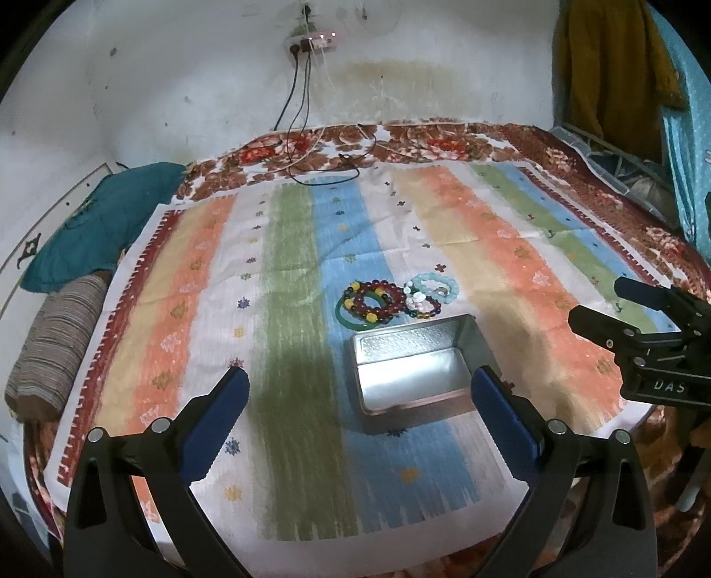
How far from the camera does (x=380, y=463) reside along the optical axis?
24.0 centimetres

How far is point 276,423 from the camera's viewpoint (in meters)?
0.27

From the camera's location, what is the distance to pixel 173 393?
0.966 ft

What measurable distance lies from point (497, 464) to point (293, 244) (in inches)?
19.40

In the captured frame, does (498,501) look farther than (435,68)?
No

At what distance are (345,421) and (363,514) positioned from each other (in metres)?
0.11

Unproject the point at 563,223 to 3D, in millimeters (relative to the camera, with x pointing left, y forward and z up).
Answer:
(-531, 554, 184)

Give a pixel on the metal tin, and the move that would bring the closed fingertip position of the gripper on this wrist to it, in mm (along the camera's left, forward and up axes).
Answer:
(416,367), offset (-69, 191, -56)

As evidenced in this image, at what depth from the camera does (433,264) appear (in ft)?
1.49

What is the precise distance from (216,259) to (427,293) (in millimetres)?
415

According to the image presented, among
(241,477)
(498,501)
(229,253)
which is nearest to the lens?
(498,501)

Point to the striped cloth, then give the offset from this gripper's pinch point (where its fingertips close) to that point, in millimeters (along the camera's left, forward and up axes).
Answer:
(200,276), offset (312, 339, 69)

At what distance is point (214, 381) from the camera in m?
0.31

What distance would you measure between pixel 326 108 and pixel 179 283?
0.83 metres

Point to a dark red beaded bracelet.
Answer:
(378,300)

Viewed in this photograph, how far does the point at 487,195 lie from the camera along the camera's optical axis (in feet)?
2.11

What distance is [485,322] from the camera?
0.36 m

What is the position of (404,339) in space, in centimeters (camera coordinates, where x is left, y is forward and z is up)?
(-5.0, 30.8, -5.3)

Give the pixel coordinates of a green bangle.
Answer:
(345,315)

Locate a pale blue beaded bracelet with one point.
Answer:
(438, 286)

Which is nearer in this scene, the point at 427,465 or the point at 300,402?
the point at 427,465

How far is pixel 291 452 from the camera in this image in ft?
0.82
